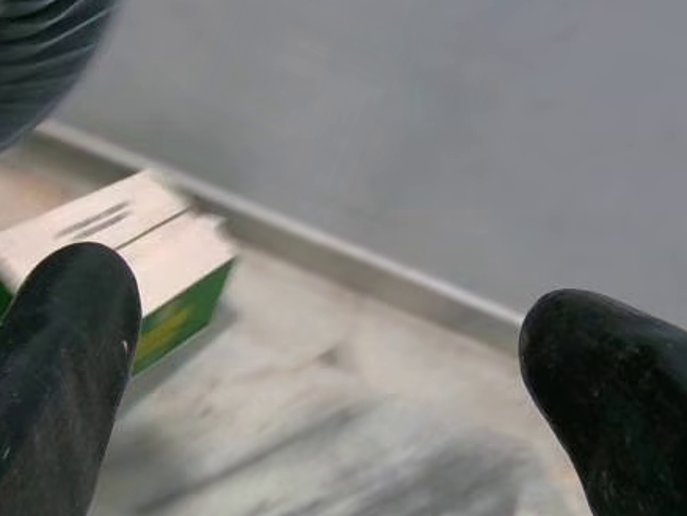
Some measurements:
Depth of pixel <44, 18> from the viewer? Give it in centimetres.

28.5 centimetres.

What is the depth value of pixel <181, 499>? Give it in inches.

32.2 inches.

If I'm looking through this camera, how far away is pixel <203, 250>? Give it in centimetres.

85.3 centimetres.

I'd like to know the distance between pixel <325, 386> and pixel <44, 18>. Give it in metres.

0.785 metres.

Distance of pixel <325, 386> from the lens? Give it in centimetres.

99.6 centimetres.

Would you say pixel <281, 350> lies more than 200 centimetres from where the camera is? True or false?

False.

